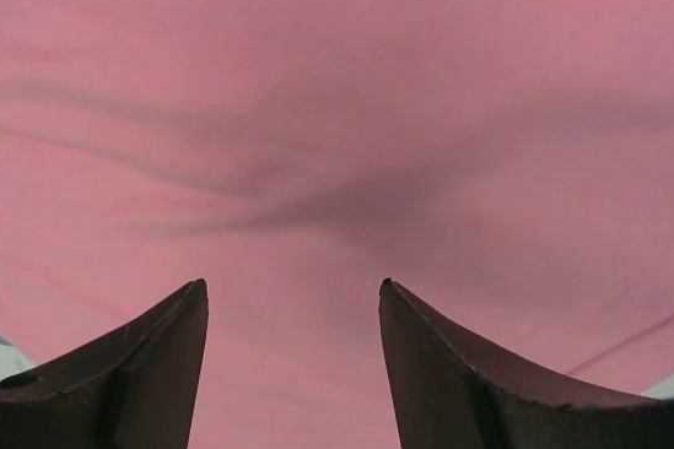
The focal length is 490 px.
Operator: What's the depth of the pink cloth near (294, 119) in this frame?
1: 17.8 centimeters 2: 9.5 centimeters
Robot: 1
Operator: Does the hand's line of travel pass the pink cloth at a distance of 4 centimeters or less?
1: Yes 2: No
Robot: 1
